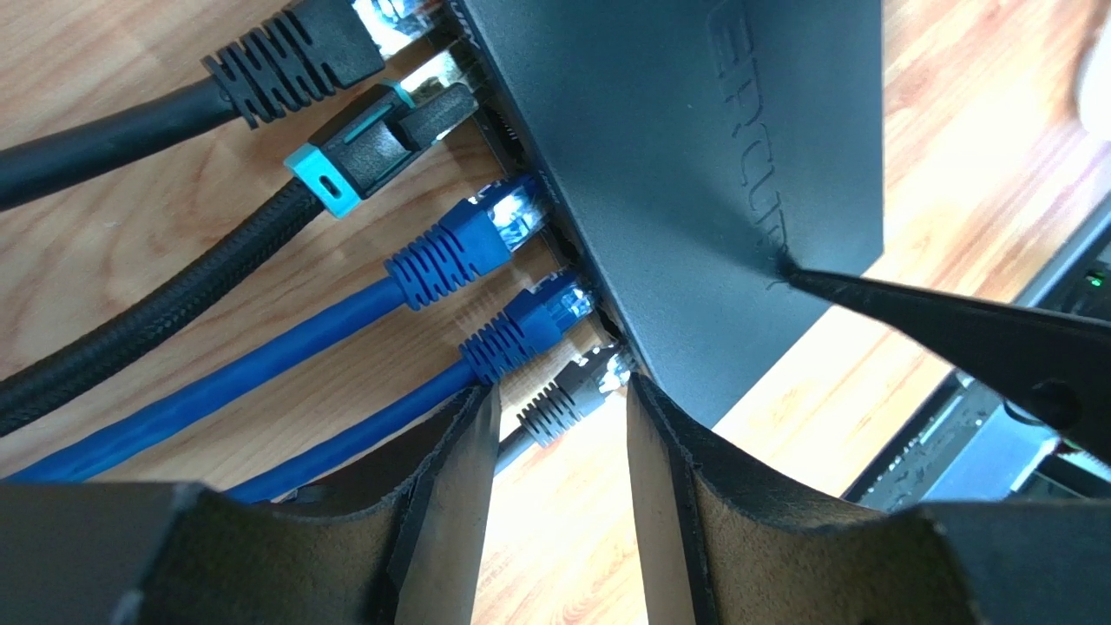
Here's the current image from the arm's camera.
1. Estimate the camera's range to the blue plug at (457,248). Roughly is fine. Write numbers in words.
Eleven centimetres
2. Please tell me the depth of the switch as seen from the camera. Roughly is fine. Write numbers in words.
Twelve centimetres
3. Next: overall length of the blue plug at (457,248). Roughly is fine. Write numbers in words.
Three centimetres
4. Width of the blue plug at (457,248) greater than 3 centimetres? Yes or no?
No
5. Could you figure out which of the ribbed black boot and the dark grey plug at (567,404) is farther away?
The dark grey plug
